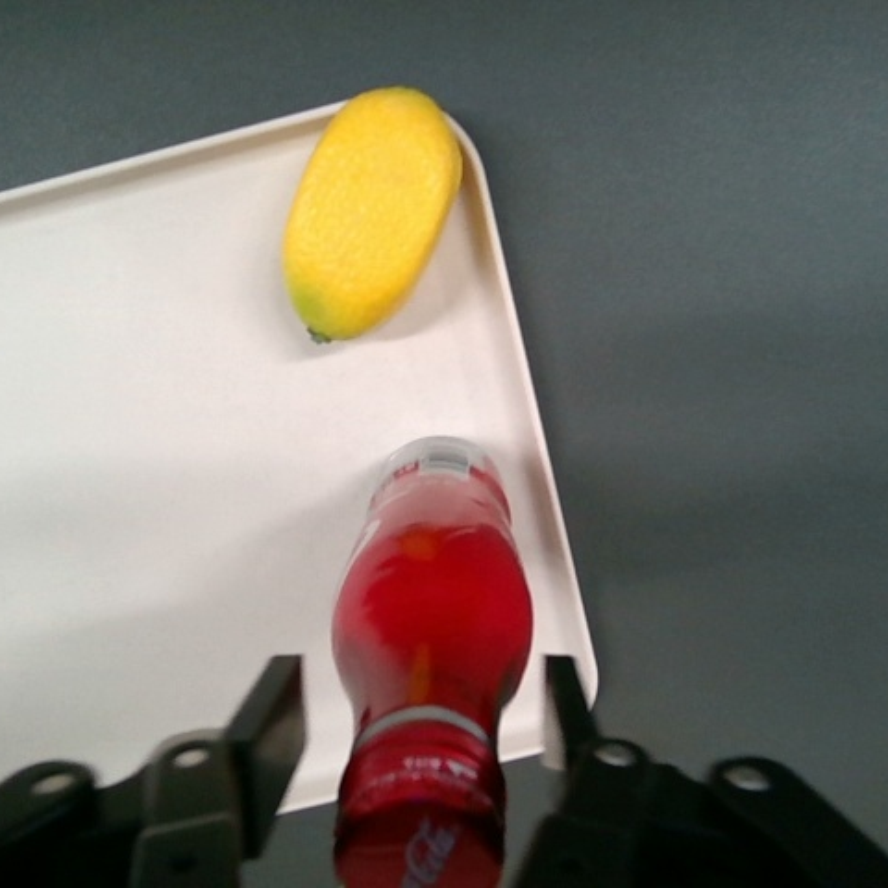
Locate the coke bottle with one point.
x=430, y=637
